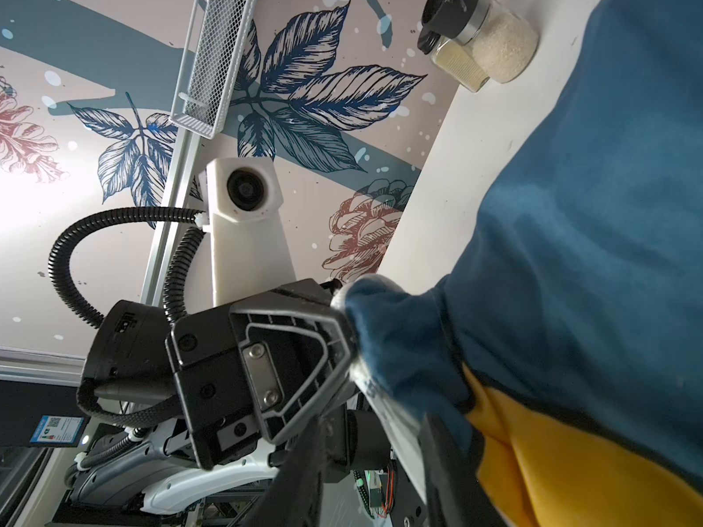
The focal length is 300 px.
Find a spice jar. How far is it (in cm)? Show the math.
Location: (444, 50)
Edge pixels: (420, 34), (485, 82)
Span in the image = √((485 − 420)² + (82 − 34)²) = 81 px
Physical span ≈ 10.9 cm
Distance = focal length × physical span ÷ span in the image = 300 × 10.9 ÷ 81 = 40.4 cm
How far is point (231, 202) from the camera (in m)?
0.153
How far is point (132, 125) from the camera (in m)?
0.460
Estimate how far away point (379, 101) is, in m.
0.542
